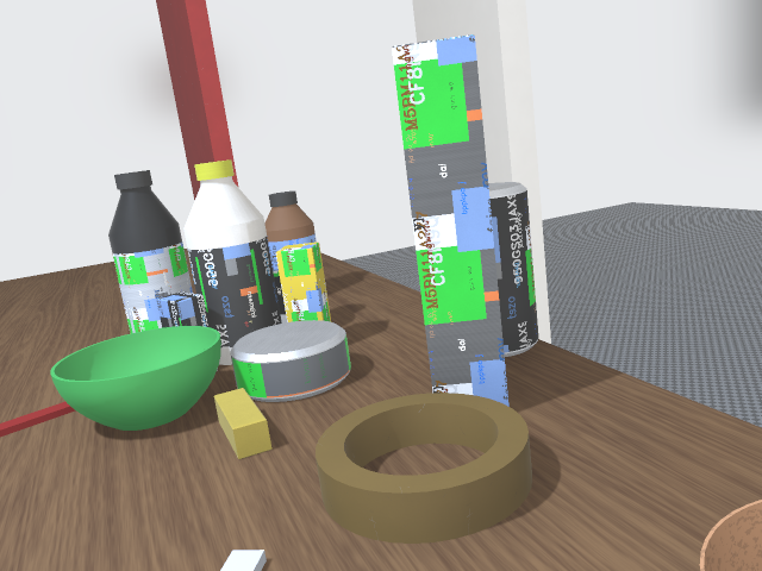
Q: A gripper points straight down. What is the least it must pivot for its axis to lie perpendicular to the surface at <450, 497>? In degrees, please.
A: ~90°
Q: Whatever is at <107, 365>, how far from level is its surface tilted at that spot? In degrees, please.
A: ~67°
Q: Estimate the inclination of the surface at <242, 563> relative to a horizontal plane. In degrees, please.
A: ~0°
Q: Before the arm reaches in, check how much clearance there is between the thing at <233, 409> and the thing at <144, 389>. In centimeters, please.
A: ~1.5 cm
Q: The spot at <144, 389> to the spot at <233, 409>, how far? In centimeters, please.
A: ~5.8 cm
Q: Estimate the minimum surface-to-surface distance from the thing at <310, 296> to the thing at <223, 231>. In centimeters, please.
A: ~1.5 cm
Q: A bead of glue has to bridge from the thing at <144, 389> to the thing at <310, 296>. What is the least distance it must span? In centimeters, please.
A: ~6.9 cm
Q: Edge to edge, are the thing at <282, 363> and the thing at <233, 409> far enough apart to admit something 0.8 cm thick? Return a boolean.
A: true
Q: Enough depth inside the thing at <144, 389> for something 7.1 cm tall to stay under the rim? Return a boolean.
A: false
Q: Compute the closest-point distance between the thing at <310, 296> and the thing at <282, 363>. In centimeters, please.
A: ~1.2 cm
